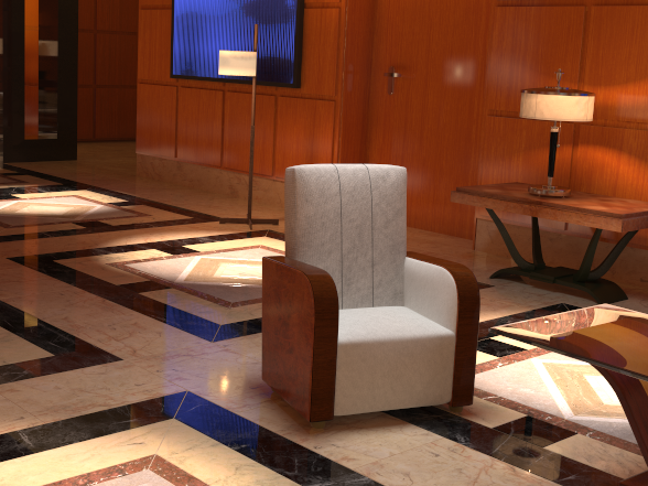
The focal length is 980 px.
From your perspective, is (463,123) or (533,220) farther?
(463,123)

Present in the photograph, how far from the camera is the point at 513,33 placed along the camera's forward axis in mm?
7081

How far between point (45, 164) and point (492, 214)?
6812 mm

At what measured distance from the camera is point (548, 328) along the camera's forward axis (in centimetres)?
353

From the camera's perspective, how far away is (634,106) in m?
6.45

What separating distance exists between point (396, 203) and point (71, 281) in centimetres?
253

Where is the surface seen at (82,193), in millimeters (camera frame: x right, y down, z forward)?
(-2360, -484, 9456)

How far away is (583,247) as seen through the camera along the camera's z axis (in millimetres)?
6886

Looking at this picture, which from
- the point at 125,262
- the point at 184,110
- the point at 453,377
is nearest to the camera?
the point at 453,377

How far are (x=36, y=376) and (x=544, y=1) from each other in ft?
14.8

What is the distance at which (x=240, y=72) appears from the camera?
302 inches

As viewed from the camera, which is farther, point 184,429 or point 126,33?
point 126,33

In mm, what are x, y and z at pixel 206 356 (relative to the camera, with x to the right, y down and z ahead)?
(-554, 534, 4604)

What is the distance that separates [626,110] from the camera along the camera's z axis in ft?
21.3

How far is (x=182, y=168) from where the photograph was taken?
1033 cm

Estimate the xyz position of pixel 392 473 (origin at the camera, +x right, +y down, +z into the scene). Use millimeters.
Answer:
(238, 799, 3425)

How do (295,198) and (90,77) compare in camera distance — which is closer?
(295,198)

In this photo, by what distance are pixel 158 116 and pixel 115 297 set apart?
5.21 meters

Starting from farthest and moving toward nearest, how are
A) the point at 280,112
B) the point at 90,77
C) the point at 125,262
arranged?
the point at 90,77
the point at 280,112
the point at 125,262

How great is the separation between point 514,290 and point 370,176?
2421mm

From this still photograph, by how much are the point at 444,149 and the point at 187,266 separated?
2.68 meters

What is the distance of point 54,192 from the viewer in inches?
372

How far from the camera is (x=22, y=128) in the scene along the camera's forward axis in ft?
38.0
